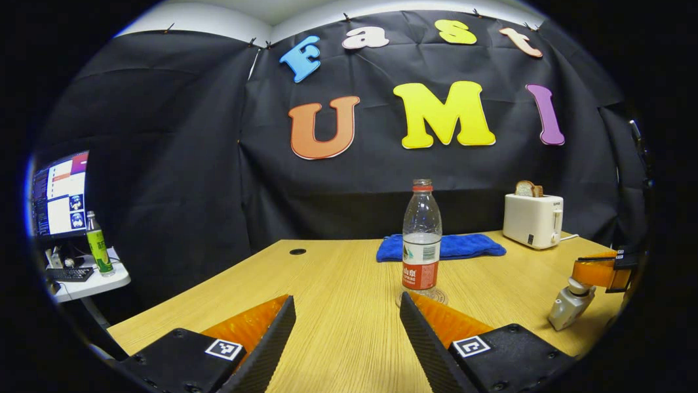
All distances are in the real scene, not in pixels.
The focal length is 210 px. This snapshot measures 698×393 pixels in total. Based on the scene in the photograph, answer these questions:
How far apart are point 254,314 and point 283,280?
1.069ft

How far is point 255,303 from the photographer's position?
0.292 meters

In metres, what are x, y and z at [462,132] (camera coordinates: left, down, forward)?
(-0.365, -0.244, 0.582)

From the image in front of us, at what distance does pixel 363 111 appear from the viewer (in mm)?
701

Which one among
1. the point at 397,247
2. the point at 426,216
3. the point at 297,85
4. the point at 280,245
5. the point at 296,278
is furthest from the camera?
the point at 297,85

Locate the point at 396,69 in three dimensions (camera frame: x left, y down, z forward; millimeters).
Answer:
(-180, -564, 664)

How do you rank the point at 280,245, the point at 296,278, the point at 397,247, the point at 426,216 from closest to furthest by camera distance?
the point at 426,216 → the point at 296,278 → the point at 397,247 → the point at 280,245

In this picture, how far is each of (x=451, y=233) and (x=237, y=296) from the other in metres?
0.635

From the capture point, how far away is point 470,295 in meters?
0.267

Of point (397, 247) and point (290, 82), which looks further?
point (290, 82)

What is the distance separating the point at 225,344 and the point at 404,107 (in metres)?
0.767

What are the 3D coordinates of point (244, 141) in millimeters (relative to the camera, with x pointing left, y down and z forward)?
(450, -279, 805)

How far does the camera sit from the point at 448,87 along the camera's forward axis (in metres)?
0.594

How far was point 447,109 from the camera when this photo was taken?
1.957ft

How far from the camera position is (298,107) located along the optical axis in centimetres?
79.0

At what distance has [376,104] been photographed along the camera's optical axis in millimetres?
687

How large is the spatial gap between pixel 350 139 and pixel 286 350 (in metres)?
0.693

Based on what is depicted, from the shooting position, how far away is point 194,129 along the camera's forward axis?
24.14 inches

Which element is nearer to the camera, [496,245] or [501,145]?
[496,245]

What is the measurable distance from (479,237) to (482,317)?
1.170 feet

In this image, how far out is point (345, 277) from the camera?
40.5 cm

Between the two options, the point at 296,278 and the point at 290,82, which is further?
the point at 290,82

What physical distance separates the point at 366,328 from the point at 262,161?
0.767 meters
